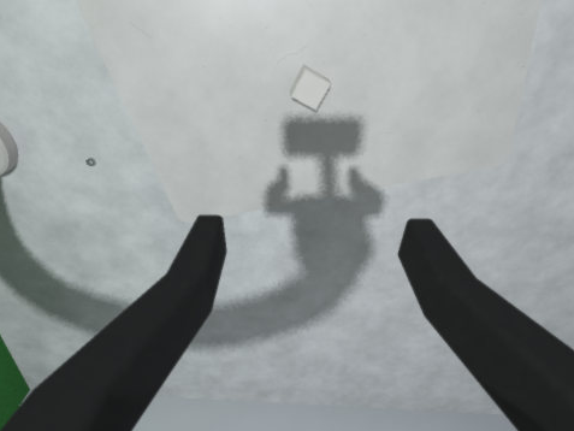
Prompt: Please estimate how far the cube seen at (309, 87) lies from the spot at pixel (33, 384). Answer in a sentence.
Response: The cube seen at (309, 87) and the spot at pixel (33, 384) are 88.0 cm apart.

Prompt: dist the spot at pixel (223, 364) to the spot at pixel (284, 88)? Answer in a sentence.
Response: The 3D distance between the spot at pixel (223, 364) and the spot at pixel (284, 88) comes to 58.7 cm.

Prompt: please estimate depth for the spot at pixel (55, 353)
Answer in a sentence.
Response: Seen from the camera, the spot at pixel (55, 353) lies at a depth of 64.8 cm.

Prompt: Camera distance of the cube seen at (309, 87)? Answer in a sentence.
Response: From the lens, the cube seen at (309, 87) is about 33.9 cm away.

Prompt: What's the additional depth of the spot at pixel (249, 418) compared with the spot at pixel (354, 43)? Answer in a sentence.
Response: From the viewpoint, the spot at pixel (249, 418) is farther than the spot at pixel (354, 43) by approximately 39.9 cm.

Prompt: How far would I have to move to get from the spot at pixel (105, 320) to the spot at pixel (249, 418) in a straight line? Answer in a sentence.
Response: As the crow flies, the spot at pixel (105, 320) to the spot at pixel (249, 418) is 40.9 cm.

Prompt: What's the camera depth reading for the spot at pixel (105, 320)? Answer in a sentence.
Response: The camera sees the spot at pixel (105, 320) at a depth of 59.5 cm.

Prompt: please estimate depth for the spot at pixel (33, 384)
Answer in a sentence.
Response: The z-distance from the camera to the spot at pixel (33, 384) is 71.1 cm.

